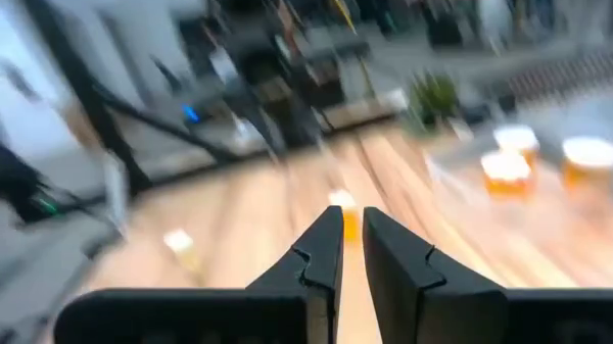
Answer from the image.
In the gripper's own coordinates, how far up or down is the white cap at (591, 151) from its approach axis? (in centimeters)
5.9 cm down
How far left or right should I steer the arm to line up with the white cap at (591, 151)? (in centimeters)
27.5 cm to the right
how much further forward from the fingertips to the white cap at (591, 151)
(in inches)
9.5 in
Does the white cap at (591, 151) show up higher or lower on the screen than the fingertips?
higher
